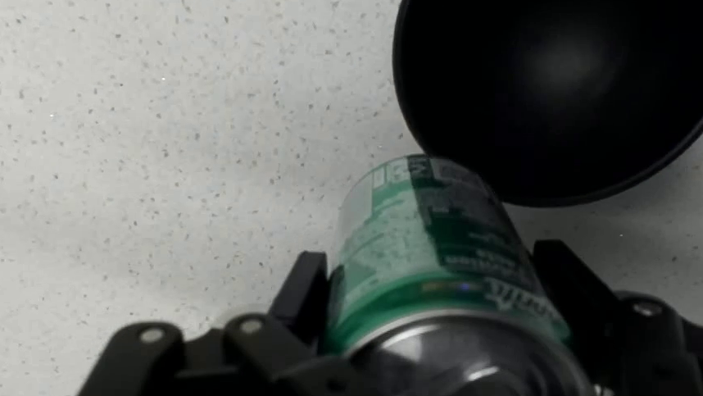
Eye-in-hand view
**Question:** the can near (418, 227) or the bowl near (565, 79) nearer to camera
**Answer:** the can

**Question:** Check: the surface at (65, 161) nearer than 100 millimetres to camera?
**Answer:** no

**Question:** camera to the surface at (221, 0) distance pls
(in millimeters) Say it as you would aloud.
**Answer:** two hundred eighty-two millimetres

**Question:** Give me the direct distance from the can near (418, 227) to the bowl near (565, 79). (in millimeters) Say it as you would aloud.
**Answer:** one hundred fifty-nine millimetres

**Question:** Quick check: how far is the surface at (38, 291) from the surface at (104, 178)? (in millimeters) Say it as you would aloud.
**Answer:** ninety-two millimetres

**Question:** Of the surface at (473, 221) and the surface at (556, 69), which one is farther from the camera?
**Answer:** the surface at (556, 69)

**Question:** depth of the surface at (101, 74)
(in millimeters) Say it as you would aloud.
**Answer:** two hundred ninety-eight millimetres

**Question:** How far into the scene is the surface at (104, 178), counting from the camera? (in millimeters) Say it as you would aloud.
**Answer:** three hundred twenty millimetres

